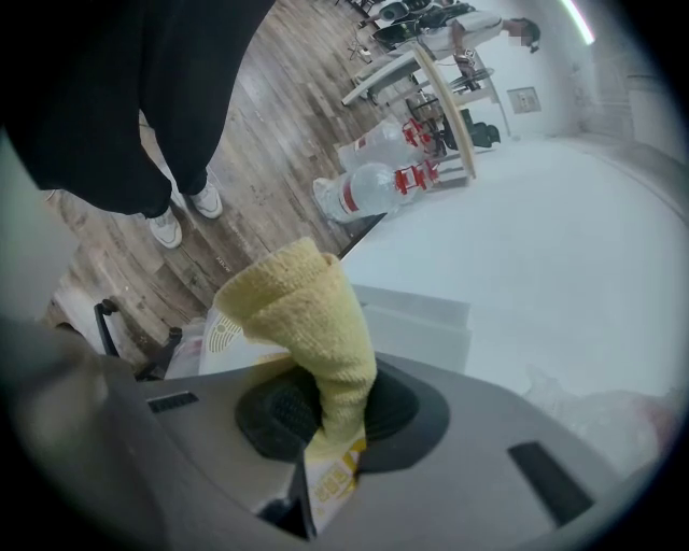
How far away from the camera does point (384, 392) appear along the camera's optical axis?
7.2 cm

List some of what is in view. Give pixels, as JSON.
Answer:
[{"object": "folded yellow cloth", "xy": [307, 313]}]

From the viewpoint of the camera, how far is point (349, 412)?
7.4 cm

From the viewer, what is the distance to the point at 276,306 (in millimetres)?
61

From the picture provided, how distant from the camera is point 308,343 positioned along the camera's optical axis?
0.214 feet

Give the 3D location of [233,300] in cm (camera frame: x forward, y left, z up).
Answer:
(6.4, 5.0, -1.2)

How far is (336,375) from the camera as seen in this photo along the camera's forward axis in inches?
2.76

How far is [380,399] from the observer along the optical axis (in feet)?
0.239

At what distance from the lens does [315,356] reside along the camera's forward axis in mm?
66

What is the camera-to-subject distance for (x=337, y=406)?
7.3cm
